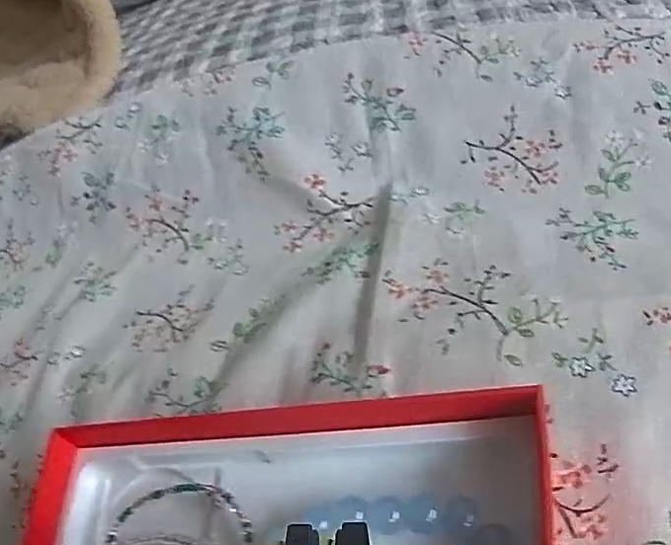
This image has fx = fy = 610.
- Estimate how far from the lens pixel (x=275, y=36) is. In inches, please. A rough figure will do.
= 17
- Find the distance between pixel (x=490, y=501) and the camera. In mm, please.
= 156
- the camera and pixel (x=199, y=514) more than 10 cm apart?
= Yes
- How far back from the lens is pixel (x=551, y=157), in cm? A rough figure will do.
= 33
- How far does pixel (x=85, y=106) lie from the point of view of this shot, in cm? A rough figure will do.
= 44
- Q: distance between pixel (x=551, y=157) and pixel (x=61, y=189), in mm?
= 347
